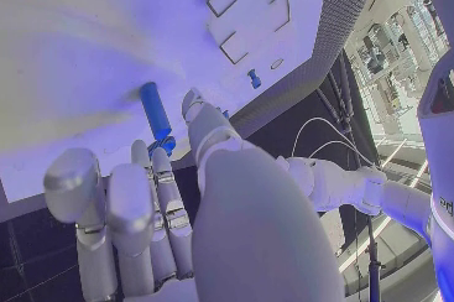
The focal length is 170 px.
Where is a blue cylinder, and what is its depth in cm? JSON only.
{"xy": [150, 97], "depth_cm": 12.9}
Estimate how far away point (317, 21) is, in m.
0.17
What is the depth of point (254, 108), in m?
0.42
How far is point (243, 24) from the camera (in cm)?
11.1
